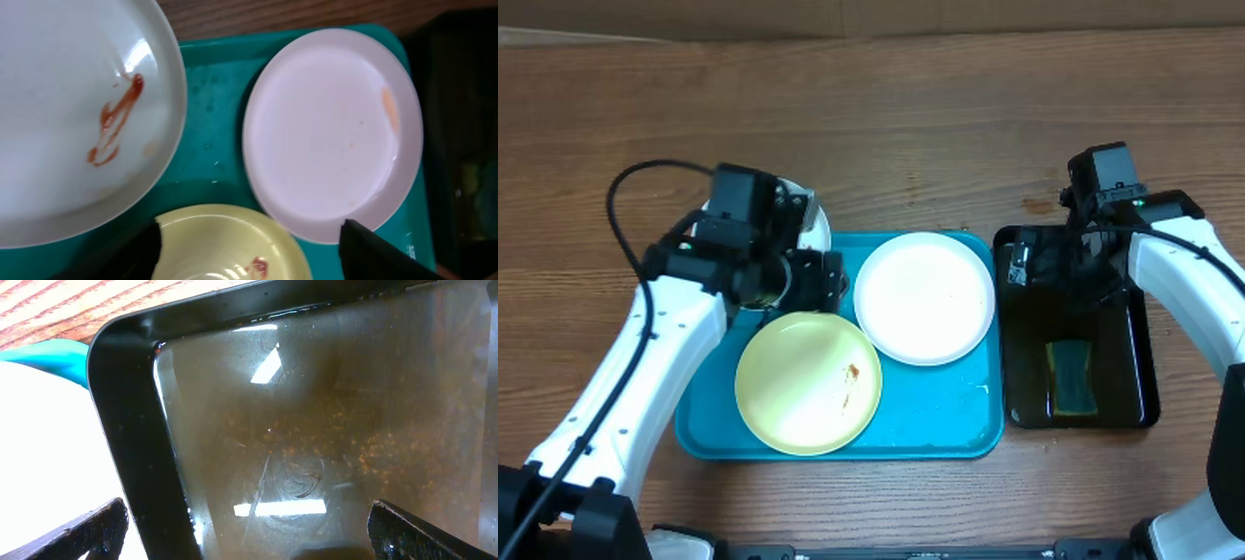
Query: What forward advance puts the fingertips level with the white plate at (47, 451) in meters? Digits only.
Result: 0.079
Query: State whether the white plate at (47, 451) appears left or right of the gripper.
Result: left
